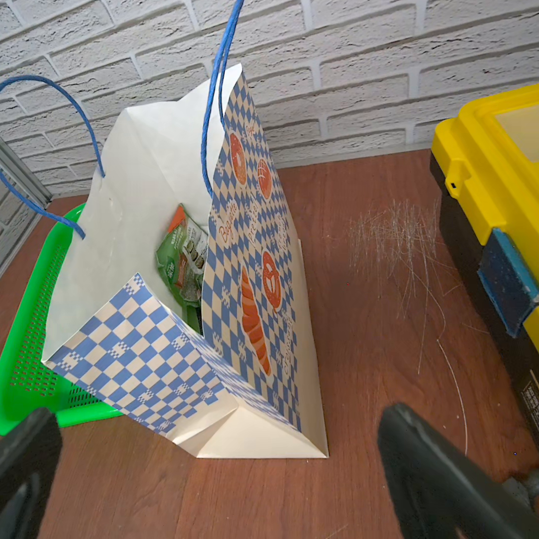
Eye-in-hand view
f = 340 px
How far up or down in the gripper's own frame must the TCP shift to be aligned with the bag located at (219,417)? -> 21 centimeters down
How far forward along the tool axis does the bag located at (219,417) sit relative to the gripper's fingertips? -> 16 centimeters
